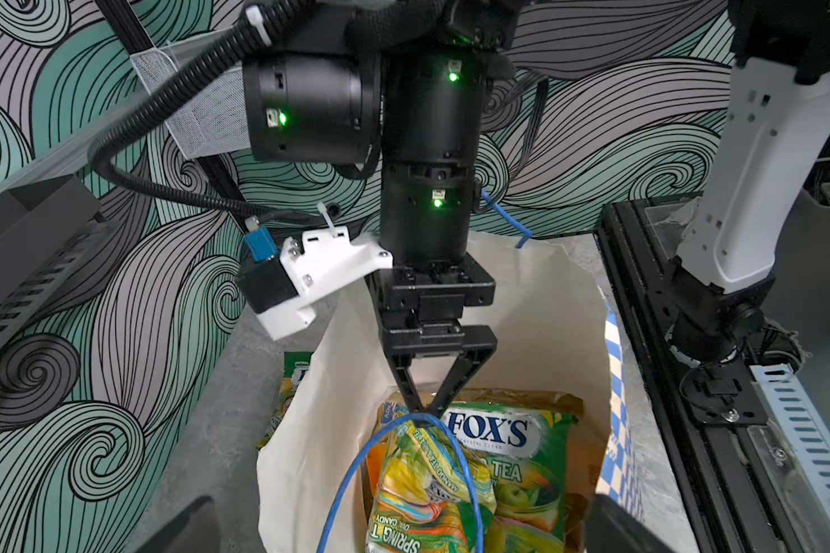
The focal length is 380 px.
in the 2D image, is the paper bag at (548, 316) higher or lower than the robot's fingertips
higher
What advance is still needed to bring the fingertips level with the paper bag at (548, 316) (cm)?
24.7 centimeters
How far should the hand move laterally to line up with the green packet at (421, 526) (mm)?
right 20 millimeters
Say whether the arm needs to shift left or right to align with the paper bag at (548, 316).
right
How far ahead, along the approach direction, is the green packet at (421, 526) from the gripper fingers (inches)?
5.3 inches
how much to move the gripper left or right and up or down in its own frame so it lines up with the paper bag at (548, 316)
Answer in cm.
right 14.4 centimeters and down 9.0 centimeters
